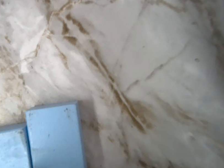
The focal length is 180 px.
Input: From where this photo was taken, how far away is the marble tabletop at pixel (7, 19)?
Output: ~102 mm
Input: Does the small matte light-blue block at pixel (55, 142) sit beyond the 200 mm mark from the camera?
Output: no
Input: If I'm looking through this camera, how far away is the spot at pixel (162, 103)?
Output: ~115 mm
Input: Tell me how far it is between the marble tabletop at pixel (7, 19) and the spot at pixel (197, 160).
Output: ~135 mm
